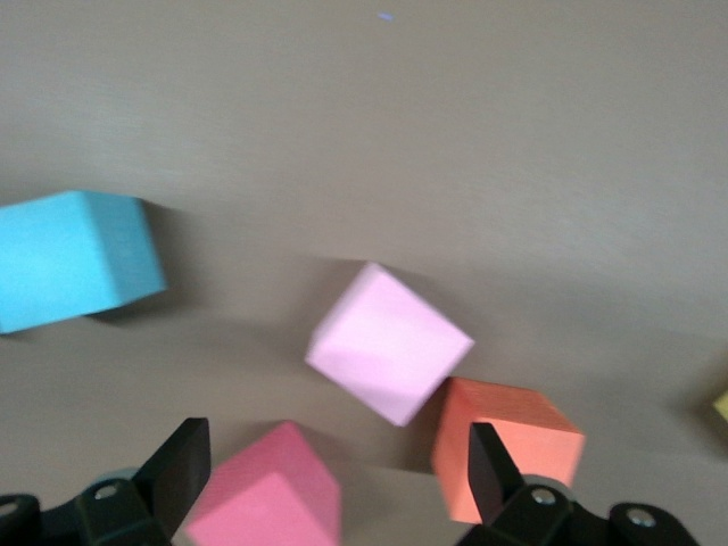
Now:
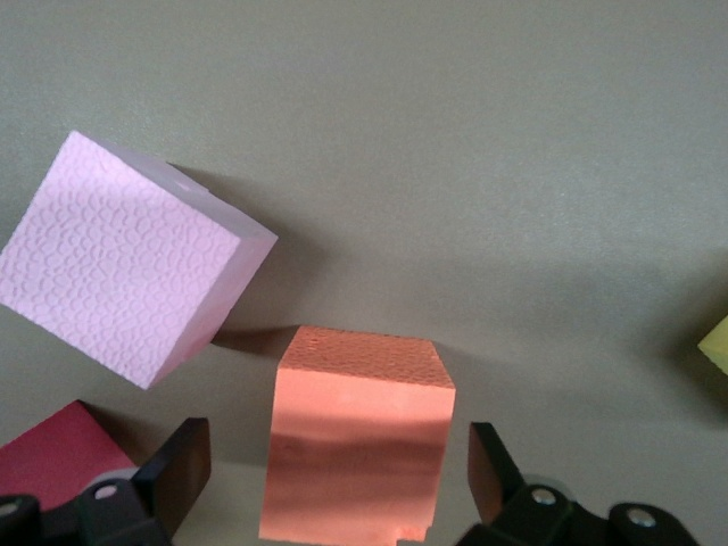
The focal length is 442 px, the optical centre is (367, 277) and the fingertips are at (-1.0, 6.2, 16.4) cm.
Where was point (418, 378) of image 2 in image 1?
[555, 424]
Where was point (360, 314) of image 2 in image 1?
[493, 369]
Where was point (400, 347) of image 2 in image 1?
[526, 398]
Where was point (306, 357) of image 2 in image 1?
[482, 407]
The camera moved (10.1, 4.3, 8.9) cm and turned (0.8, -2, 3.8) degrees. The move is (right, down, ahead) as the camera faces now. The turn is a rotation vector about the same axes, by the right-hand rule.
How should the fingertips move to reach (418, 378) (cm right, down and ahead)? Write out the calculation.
In image 1: (555, 424)
Lens distortion: small
Without the rotation = (555, 424) rotated by (-0.8, 2, -3.8) degrees = (584, 420)
Shift in x = 584 - 418 = 166 px
Pixels from centre = 584 - 367 = 217 px
Depth = (focal length · move right - pixels from centre · move ahead) / shift = (442 · 10.1 - 217 · 8.9) / 166 = (4464.2 - 1931.3) / 166 = 2532.9 / 166 = 15.3 cm
Right of the camera = (x - centre x) · depth / focal length = (418 - 367) · 15.3 / 442 = 1.8 cm
Down from the camera = (y - centre y) · depth / focal length = (378 - 277) · 15.3 / 442 = 3.5 cm
From the fingertips = (right, down, depth) - fingertips = (1.8, 3.5, 15.3) - (-1.0, 6.2, 16.4) = (2.8, -2.7, -1.1) cm
Would the fingertips close on that exact spot? no
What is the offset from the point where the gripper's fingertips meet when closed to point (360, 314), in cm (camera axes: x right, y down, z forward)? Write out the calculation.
In image 1: (493, 369)
Lens distortion: small
Without the rotation = (493, 369) rotated by (-0.8, 2, -3.8) degrees = (516, 367)
Shift in x = 516 - 360 = 156 px
Pixels from centre = 516 - 367 = 149 px
Depth = (focal length · move right - pixels from centre · move ahead) / shift = (442 · 10.1 - 149 · 8.9) / 156 = (4464.2 - 1326.1) / 156 = 3138.1 / 156 = 20.1 cm
Right of the camera = (x - centre x) · depth / focal length = (360 - 367) · 20.1 / 442 = -0.3 cm
Down from the camera = (y - centre y) · depth / focal length = (314 - 277) · 20.1 / 442 = 1.7 cm
From the fingertips = (right, down, depth) - fingertips = (-0.3, 1.7, 20.1) - (-1.0, 6.2, 16.4) = (0.7, -4.5, 3.7) cm
Would the fingertips close on that exact spot? no
